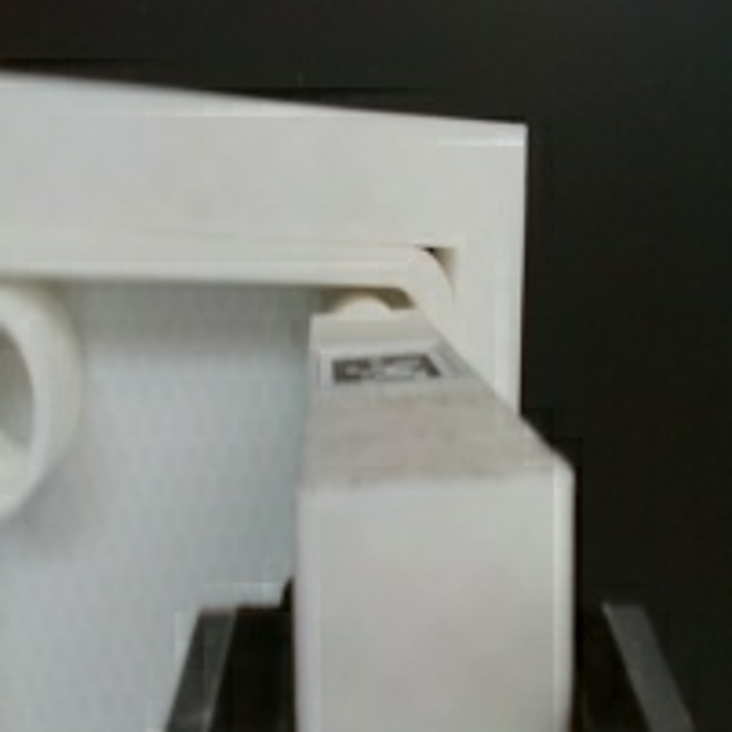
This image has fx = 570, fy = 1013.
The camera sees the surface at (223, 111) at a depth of 0.158 m.
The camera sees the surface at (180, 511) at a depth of 0.189 m.
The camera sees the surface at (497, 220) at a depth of 0.170 m.
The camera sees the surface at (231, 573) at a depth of 0.193 m.
